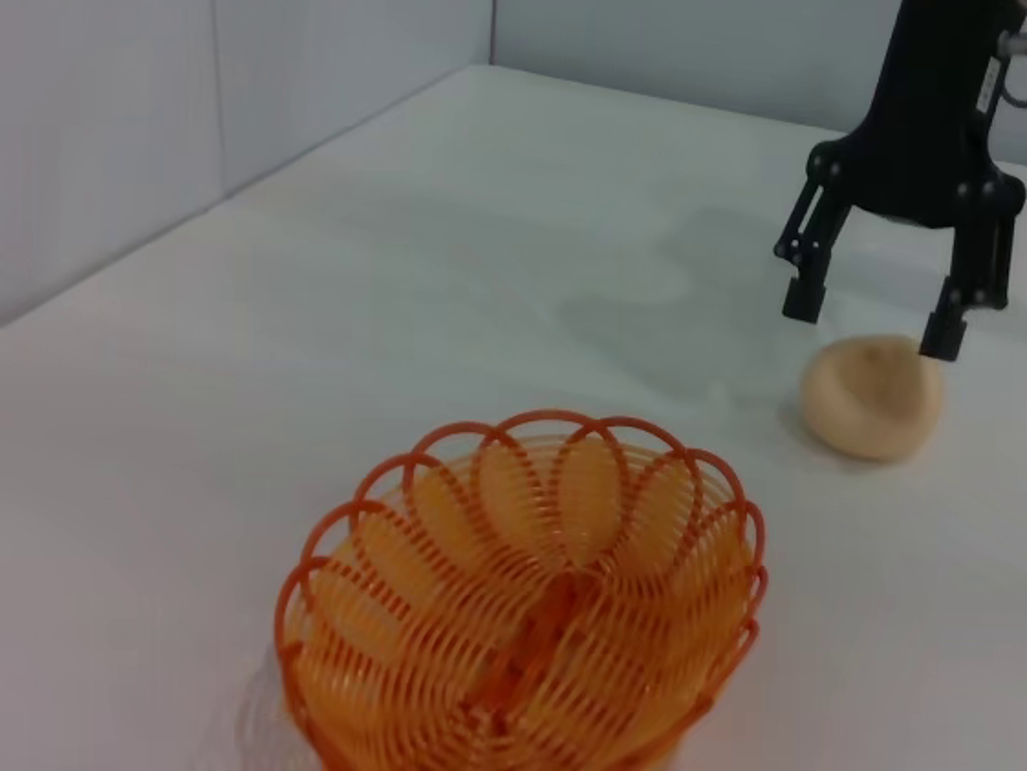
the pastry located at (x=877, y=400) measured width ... 0.059 m
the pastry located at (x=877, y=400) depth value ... 0.479 m
